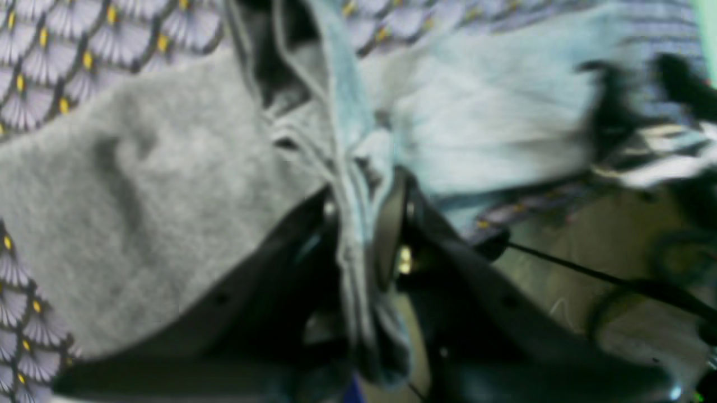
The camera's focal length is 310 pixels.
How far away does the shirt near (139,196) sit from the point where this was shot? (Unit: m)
approx. 0.164 metres
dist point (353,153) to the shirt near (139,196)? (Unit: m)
approx. 0.134 metres
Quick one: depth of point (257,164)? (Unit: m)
approx. 0.154 metres
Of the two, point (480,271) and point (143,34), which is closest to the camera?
point (480,271)
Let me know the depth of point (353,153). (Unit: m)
approx. 0.101 metres
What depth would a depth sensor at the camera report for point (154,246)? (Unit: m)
approx. 0.167 metres
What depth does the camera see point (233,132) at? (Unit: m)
approx. 0.154 metres
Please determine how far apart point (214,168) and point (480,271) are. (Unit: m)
approx. 0.135 metres
